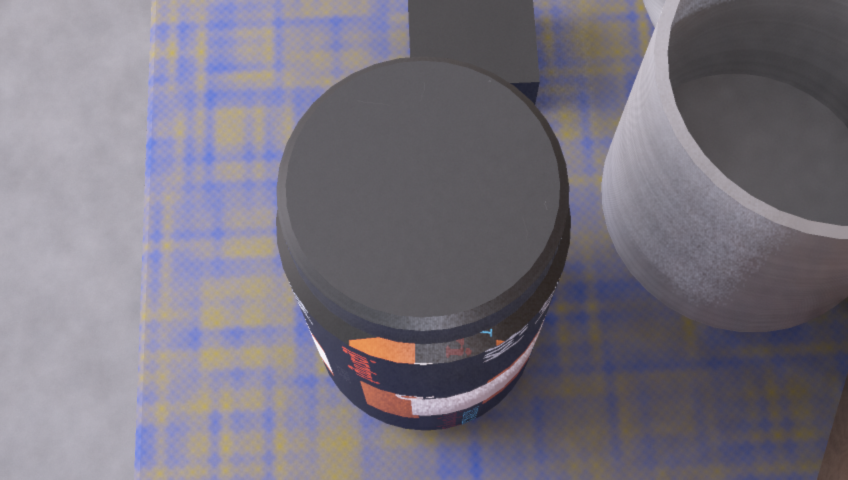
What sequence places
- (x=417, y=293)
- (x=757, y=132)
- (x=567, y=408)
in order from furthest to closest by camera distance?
(x=757, y=132) → (x=567, y=408) → (x=417, y=293)

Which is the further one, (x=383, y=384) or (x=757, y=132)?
(x=757, y=132)

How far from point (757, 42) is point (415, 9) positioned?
0.10 meters

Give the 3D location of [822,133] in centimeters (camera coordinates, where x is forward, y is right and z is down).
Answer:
(33.4, 11.7, -3.1)

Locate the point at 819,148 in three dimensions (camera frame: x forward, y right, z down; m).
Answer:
(0.332, 0.116, -0.027)

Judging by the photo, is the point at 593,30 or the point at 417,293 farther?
the point at 593,30

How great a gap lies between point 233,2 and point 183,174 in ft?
0.19

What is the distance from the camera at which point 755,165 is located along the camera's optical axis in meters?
0.33

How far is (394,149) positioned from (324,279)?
2.9cm

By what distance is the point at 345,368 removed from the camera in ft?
0.84

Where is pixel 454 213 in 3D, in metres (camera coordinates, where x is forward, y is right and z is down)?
(0.213, 0.006, -0.005)

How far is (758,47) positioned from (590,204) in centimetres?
6.5

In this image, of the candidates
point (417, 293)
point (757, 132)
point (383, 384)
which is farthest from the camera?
point (757, 132)

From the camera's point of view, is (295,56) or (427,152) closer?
(427,152)

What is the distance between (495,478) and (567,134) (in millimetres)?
104

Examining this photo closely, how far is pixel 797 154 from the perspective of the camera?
1.088ft

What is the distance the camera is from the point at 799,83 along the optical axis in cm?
33.5

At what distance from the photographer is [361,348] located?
22.5 centimetres

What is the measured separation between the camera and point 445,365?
0.23 meters

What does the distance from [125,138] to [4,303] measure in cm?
22.2

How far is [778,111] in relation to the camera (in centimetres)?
33.6

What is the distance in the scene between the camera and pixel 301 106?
0.34 metres

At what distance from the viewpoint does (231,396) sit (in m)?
0.32
